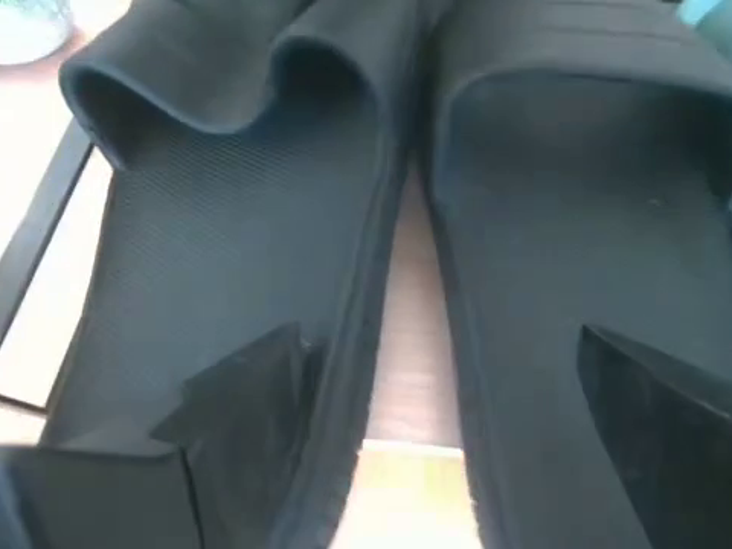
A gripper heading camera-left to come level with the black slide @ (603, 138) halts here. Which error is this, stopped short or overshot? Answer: overshot
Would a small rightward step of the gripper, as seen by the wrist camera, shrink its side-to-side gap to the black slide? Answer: yes
